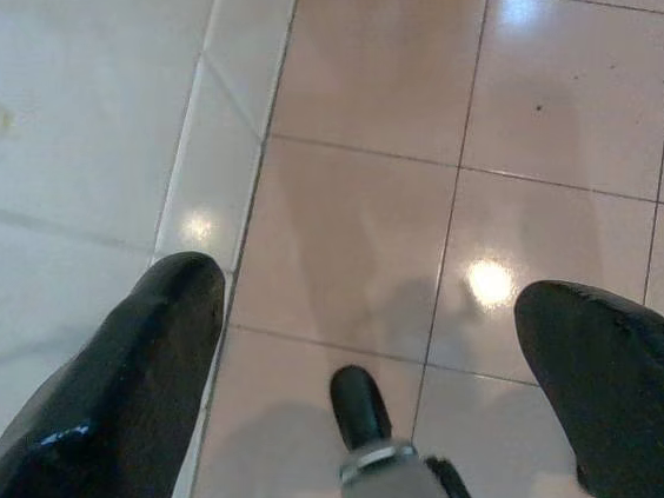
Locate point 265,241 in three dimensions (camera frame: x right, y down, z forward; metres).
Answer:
(-0.096, -0.010, 0.702)

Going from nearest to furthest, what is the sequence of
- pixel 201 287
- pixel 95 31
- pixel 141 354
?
pixel 141 354 < pixel 201 287 < pixel 95 31

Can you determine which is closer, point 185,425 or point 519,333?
point 185,425

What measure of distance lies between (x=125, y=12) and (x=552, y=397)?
13.99 inches

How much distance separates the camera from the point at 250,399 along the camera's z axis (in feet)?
2.229

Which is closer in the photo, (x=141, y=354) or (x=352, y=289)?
(x=141, y=354)

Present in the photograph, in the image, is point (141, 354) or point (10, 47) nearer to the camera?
point (141, 354)

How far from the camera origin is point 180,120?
0.431 metres

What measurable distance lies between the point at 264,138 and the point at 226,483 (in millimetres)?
495

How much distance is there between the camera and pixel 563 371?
8.6 centimetres

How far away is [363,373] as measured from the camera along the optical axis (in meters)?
0.671

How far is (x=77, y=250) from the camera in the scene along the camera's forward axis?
0.319 meters

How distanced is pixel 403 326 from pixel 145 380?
622 millimetres

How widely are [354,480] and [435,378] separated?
35.3cm

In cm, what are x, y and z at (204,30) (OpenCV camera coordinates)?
(-11.7, -20.1, 44.5)

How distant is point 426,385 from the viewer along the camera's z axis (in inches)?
25.73

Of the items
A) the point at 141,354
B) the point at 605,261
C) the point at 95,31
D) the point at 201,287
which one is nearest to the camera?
the point at 141,354

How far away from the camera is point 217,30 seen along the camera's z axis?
473 millimetres

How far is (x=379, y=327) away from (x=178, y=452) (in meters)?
0.603

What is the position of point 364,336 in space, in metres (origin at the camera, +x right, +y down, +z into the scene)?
(0.046, 0.123, 0.671)

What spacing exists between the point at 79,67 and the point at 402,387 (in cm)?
53.4

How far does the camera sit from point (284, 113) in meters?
0.720

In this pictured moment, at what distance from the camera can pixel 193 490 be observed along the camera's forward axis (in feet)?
2.196
